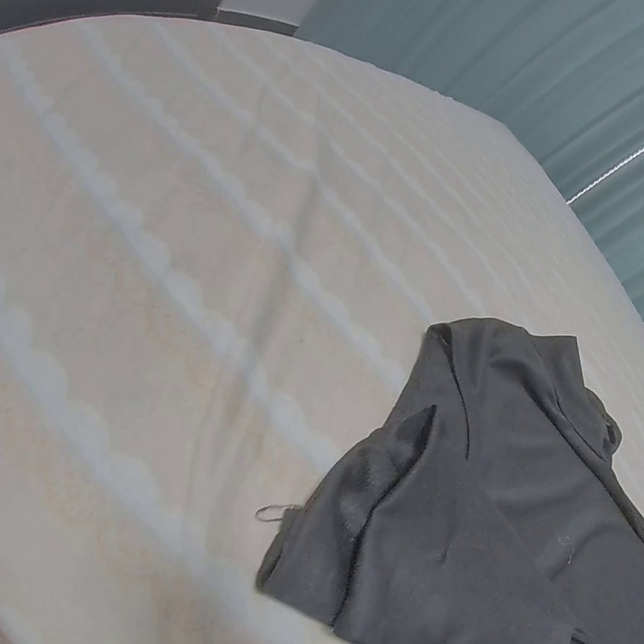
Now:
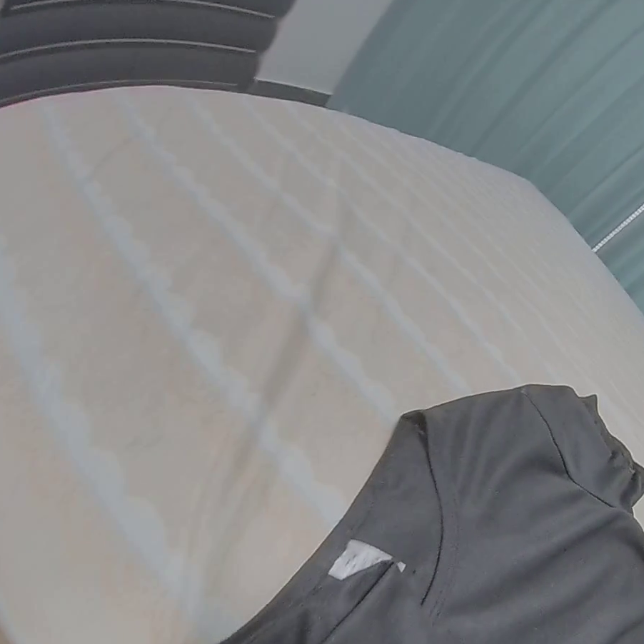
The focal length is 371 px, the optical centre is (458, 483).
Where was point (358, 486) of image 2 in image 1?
[350, 435]
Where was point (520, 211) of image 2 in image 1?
[496, 157]
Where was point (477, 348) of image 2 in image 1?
[457, 296]
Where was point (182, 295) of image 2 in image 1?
[159, 233]
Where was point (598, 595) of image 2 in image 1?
[571, 542]
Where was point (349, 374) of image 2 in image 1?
[335, 319]
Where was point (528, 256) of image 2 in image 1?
[504, 204]
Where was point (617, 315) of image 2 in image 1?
[587, 269]
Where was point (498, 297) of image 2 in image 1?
[477, 245]
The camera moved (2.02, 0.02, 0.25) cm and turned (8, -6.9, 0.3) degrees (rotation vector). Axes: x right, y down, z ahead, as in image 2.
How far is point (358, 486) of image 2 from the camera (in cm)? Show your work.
Same point in image 1: (350, 435)
Lens distortion: small
Without the rotation = (350, 435) rotated by (-8, 6.9, -0.3) degrees = (398, 488)
Parallax in x = 398 - 358 = 40 px
Pixels from centre = 398 - 458 = -60 px
Depth = (focal length × move right - pixels from centre × move ahead) / parallax = (371 × 2.02 - (-60) × 0.25) / 40 = (749.42 - (-15)) / 40 = 764.42 / 40 = 19.1 cm
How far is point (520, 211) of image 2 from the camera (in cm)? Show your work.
Same point in image 1: (496, 157)
Lens distortion: too large to triangulate
Estimated depth ≈ 71.4 cm
